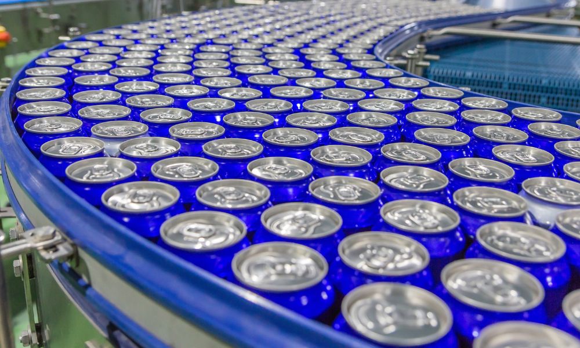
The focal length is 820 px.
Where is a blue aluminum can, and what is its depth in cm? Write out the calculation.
Position in the image: (489, 294)
Edges: (435, 292), (543, 298)
Span in the image = √((543 - 435)² + (298 - 292)²) = 108 px
Physical span ≈ 5.8 cm
Depth = focal length · physical span / span in the image = 820 · 5.8 / 108 = 44.0 cm
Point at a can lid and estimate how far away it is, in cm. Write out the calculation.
Position in the image: (279, 267)
Edges: (231, 266), (327, 267)
Span in the image = √((327 - 231)² + (267 - 266)²) = 96 px
Physical span ≈ 5.3 cm
Depth = focal length · physical span / span in the image = 820 · 5.3 / 96 = 45.3 cm
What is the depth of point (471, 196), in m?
0.542
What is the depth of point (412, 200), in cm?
52.0
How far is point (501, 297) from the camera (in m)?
0.439
